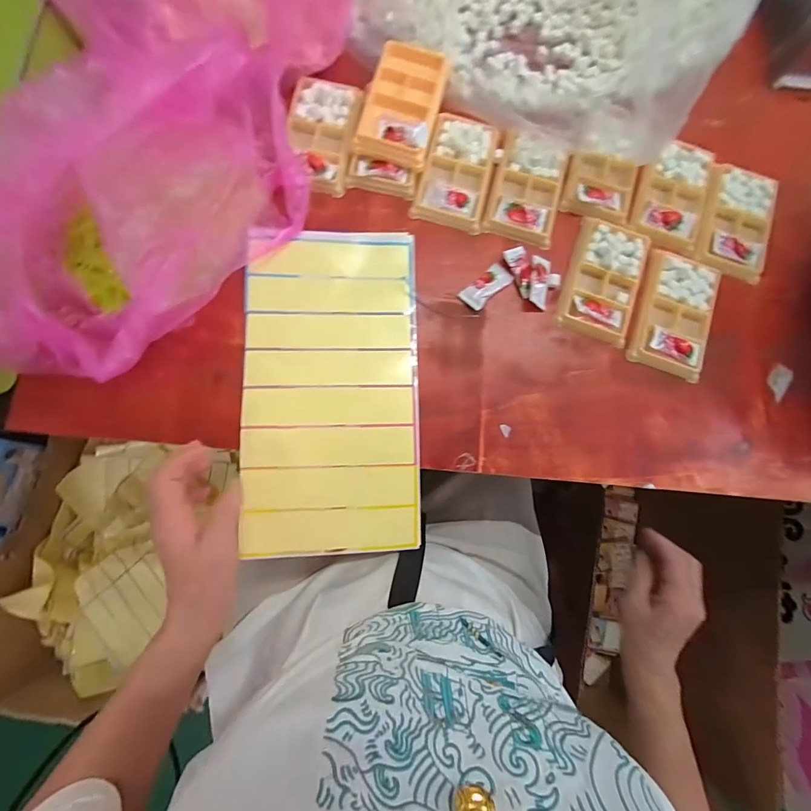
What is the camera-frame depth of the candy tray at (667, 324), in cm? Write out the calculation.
Edges: (690, 259), (661, 370)
Actual span parallel to the image plane ~ 12.6 cm
Span in the image = sqrt((690 - 661)**2 + (370 - 259)**2) = 115 px
Focal length ~ 390 px
Depth = focal length * actual span / span in the image = 390 * 12.6 / 115 = 42.7 cm
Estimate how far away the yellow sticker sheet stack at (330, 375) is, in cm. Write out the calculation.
Edges: (326, 231), (330, 554)
Actual span parallel to the image plane ~ 33.2 cm
Span in the image = sqrt((330 - 326)**2 + (554 - 231)**2) = 323 px
Depth = focal length * actual span / span in the image = 390 * 33.2 / 323 = 40.1 cm
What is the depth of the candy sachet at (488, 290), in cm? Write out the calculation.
Edges: (465, 305), (506, 268)
Actual span parallel to the image plane ~ 6.0 cm
Span in the image = sqrt((506 - 465)**2 + (305 - 268)**2) = 55 px
Depth = focal length * actual span / span in the image = 390 * 6.0 / 55 = 42.5 cm
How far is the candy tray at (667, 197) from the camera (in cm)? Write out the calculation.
Edges: (683, 142), (658, 247)
Actual span parallel to the image plane ~ 12.6 cm
Span in the image = sqrt((683 - 658)**2 + (247 - 142)**2) = 108 px
Depth = focal length * actual span / span in the image = 390 * 12.6 / 108 = 45.5 cm
